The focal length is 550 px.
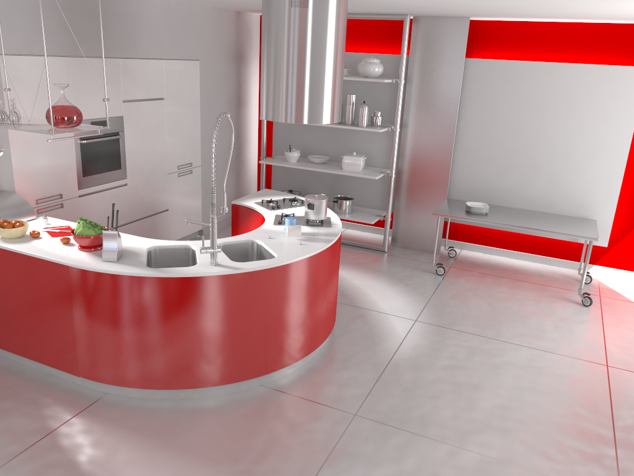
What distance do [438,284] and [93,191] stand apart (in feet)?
11.2

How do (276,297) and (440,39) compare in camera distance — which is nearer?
(276,297)

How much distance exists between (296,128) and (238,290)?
3876mm

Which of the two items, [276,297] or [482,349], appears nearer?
[276,297]

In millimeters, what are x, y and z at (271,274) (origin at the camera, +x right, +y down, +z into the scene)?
(-287, 232, 3464)

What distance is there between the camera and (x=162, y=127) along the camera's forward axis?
5.66 metres

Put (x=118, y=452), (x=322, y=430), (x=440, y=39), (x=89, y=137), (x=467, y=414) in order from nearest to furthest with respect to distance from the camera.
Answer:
(x=118, y=452) < (x=322, y=430) < (x=467, y=414) < (x=89, y=137) < (x=440, y=39)

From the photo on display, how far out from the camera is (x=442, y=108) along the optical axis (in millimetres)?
5990

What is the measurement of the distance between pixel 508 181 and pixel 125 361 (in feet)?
14.4

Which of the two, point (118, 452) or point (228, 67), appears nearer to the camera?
point (118, 452)

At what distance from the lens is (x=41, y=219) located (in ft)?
13.4

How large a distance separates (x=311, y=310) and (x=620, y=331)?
9.35 ft

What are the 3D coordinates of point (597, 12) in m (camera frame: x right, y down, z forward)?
(2.32, -1.87, 4.54)

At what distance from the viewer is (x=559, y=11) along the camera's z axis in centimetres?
465

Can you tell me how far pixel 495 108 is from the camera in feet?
19.1

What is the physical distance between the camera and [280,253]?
3641mm

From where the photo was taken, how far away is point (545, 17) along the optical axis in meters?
5.27

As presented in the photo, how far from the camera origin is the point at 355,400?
11.9 feet

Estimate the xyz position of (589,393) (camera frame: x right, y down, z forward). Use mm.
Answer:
(1900, 1083, 3834)

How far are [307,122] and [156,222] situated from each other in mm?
2487

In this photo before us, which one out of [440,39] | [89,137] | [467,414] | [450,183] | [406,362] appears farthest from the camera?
[450,183]

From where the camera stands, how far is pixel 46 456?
298 cm

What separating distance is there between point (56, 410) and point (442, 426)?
2378mm
